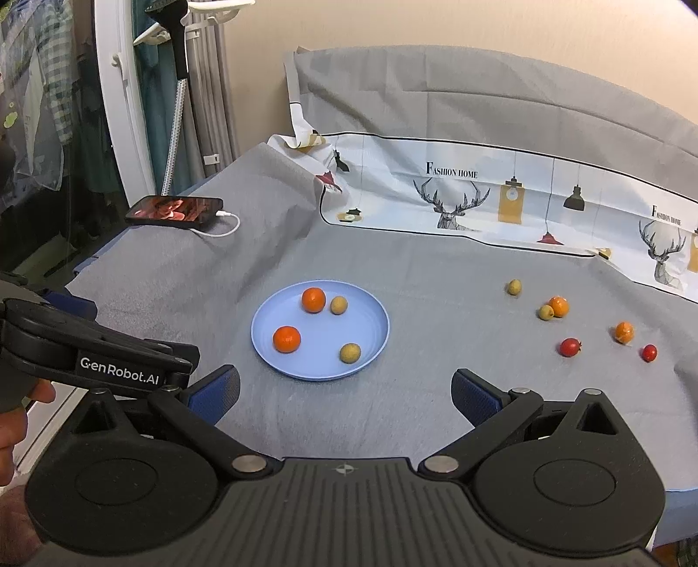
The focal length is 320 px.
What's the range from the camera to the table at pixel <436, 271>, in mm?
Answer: 590 mm
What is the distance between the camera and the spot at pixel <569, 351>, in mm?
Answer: 408 mm
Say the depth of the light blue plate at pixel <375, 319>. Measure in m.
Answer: 0.481 m
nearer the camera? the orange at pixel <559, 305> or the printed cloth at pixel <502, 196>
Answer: The orange
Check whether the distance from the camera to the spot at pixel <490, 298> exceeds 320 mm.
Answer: Yes
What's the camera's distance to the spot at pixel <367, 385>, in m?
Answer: 0.404 m
